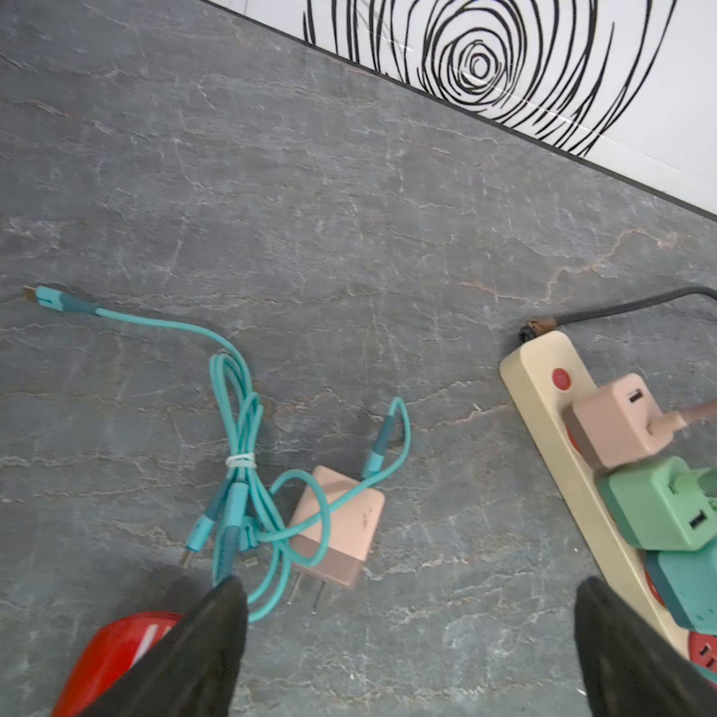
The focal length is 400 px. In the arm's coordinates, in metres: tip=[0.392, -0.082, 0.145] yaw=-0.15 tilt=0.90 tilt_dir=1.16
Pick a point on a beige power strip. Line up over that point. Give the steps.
Beige power strip: pixel (545, 374)
Spot straight below the gripper: (340, 564)
Error right in the picture ≈ 0.129 m
Error up in the picture ≈ 0.105 m
Picture right, in the arm's axes = (cos(yaw), sin(yaw)) = (cos(-0.15), sin(-0.15)) = (0.989, -0.149)
Picture up, in the arm's axes = (-sin(yaw), cos(yaw)) = (0.149, 0.989)
Move = error right × picture right + error up × picture up = 0.129 × (0.989, -0.149) + 0.105 × (0.149, 0.989) = (0.143, 0.085) m
Goal = tip + move = (0.392, -0.082) + (0.143, 0.085) = (0.535, 0.003) m
Length of the move = √(0.143² + 0.085²) = 0.166 m
Lined up before moving (within 0.02 m)? 0.166 ≥ 0.02, so no
